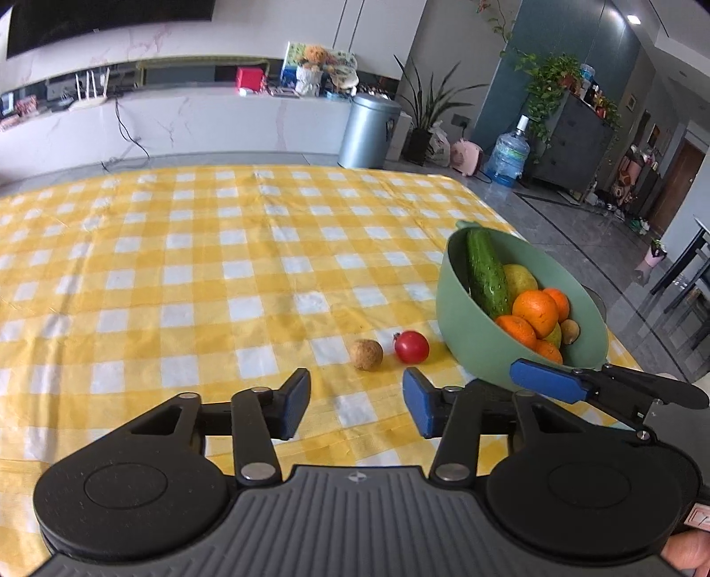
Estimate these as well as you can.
what is distance of the spot at (306, 301) to the camera
(in cm)
=> 31
Along the camera's viewing axis, how much farther is the spot at (135, 409) than the spot at (522, 413) in cm?
=> 11
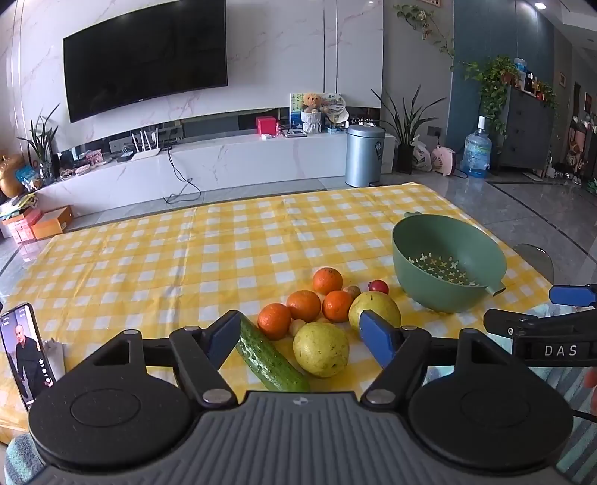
what is distance of the spot at (370, 462) to the camera
(in cm)
=> 4
Along the camera's viewing axis, how much farther is the spot at (201, 224) than the spot at (293, 311) in cm?
=> 25
